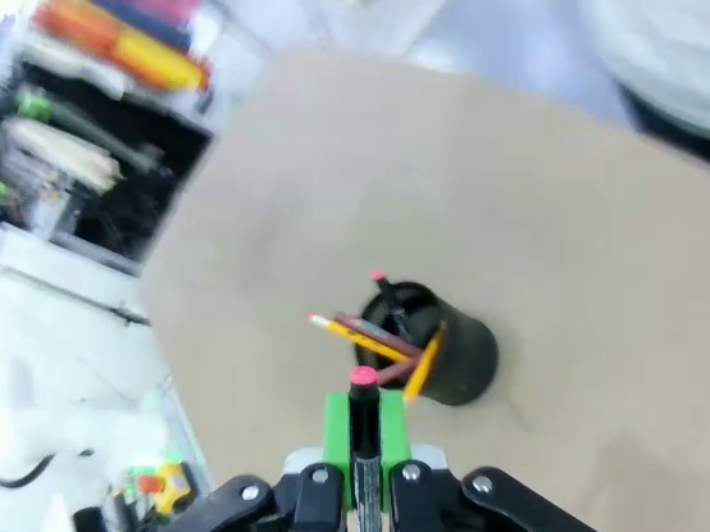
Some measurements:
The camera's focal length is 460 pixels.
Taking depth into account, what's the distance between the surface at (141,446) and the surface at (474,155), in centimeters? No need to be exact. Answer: approximately 82 cm
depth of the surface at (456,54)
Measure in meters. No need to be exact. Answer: approximately 1.93 m
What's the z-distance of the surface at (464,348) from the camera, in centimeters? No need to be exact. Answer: approximately 34 cm
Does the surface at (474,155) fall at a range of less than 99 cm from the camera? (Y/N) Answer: Y
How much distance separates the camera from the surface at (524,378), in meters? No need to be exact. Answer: approximately 0.36 m
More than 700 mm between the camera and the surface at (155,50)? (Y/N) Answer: Y
